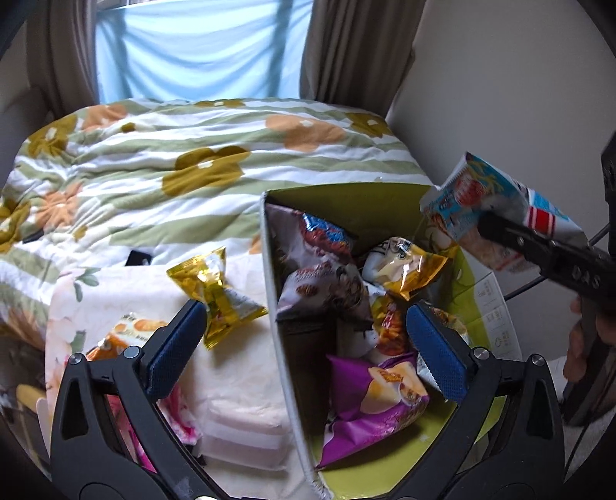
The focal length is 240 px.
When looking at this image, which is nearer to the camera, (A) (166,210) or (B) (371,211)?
(B) (371,211)

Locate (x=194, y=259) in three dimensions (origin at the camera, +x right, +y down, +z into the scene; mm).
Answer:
(-151, 30, 285)

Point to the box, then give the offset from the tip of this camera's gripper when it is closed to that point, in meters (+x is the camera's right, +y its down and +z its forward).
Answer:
(280,346), offset (-0.021, 0.046, 0.030)

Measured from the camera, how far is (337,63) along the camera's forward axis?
3.038ft

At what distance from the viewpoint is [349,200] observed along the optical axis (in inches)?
11.19

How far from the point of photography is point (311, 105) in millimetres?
1071

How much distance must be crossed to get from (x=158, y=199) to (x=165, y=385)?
27.19 inches

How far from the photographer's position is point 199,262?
280mm

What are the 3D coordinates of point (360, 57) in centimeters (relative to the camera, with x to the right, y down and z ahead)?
(26.6, -92.8, 94.9)

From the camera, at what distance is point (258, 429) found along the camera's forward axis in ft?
0.616

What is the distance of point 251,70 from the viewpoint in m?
1.018

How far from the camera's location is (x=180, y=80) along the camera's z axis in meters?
0.934

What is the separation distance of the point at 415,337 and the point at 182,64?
142.6 cm

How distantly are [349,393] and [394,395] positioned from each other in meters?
0.041

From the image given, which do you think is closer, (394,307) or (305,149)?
(394,307)

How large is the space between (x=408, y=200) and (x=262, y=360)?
293 mm

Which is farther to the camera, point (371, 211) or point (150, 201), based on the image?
point (150, 201)

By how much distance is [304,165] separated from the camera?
0.783 meters
